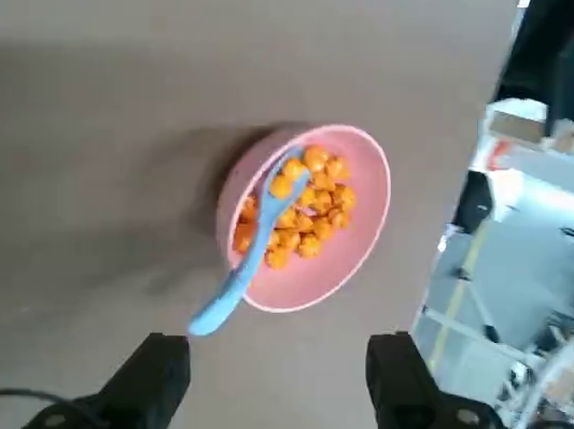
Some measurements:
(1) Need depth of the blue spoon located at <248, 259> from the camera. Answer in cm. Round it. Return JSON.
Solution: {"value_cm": 25}
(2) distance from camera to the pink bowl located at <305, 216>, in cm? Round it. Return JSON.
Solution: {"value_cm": 32}
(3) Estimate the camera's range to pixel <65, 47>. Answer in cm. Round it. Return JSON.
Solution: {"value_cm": 20}
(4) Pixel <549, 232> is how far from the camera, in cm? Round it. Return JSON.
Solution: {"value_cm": 372}
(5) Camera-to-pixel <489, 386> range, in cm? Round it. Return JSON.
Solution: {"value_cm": 225}
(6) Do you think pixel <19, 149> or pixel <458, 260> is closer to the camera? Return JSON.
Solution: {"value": "pixel <19, 149>"}
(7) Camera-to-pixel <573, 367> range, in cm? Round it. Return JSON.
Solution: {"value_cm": 201}
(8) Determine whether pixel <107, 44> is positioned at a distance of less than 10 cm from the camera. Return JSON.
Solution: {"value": false}
